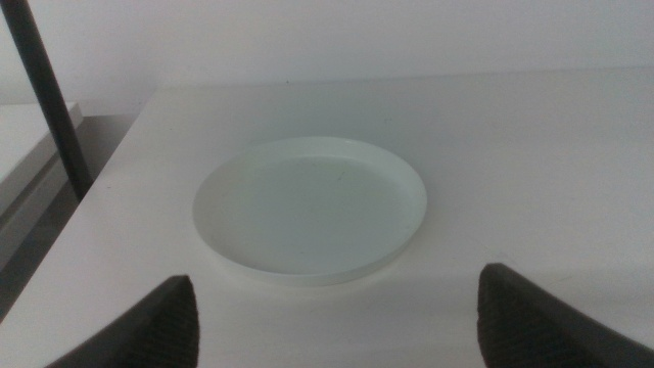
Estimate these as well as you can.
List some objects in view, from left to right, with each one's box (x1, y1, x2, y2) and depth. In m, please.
black metal pole: [0, 0, 93, 200], 0.351 m
white round plate: [193, 137, 426, 285], 0.385 m

